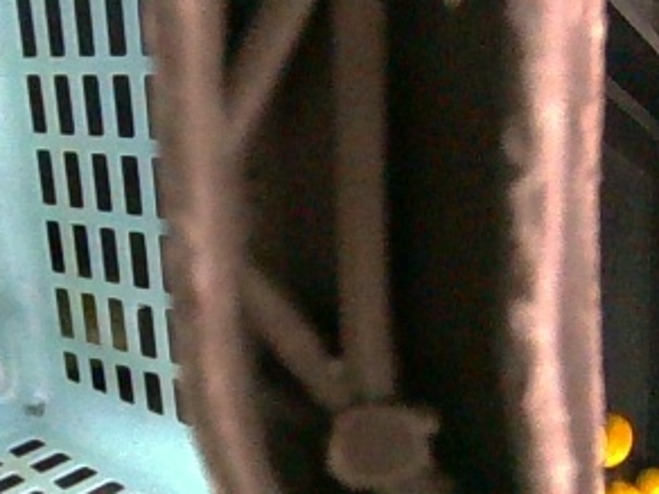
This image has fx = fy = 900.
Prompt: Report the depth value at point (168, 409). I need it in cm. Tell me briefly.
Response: Its depth is about 32 cm.

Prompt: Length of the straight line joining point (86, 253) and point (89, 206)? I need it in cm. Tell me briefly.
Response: 2 cm or so.

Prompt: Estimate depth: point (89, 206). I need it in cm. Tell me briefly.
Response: It's 32 cm away.

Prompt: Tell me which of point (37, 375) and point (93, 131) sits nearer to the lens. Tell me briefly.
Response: Going with point (93, 131).

